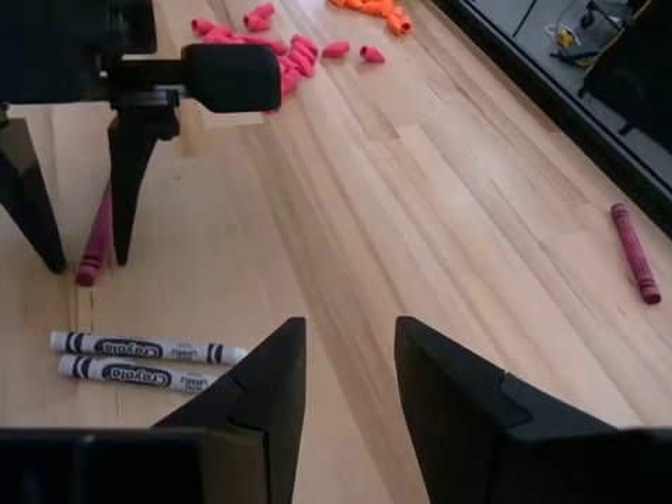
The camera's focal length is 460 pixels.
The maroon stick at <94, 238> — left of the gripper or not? Yep.
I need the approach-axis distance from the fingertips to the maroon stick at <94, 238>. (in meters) 0.127 meters.
